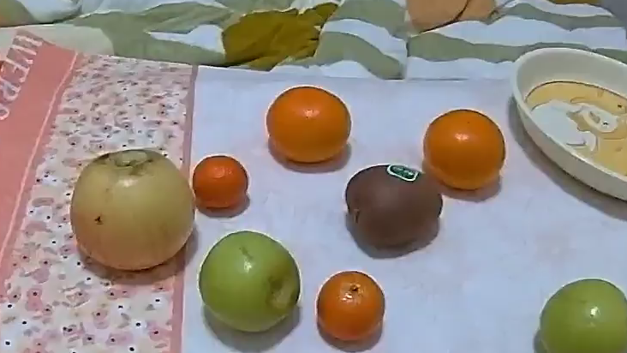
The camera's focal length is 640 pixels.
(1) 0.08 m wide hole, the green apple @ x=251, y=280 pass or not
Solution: yes
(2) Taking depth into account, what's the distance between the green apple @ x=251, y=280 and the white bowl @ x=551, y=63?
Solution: about 0.390 m
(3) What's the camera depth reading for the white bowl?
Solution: about 0.518 m
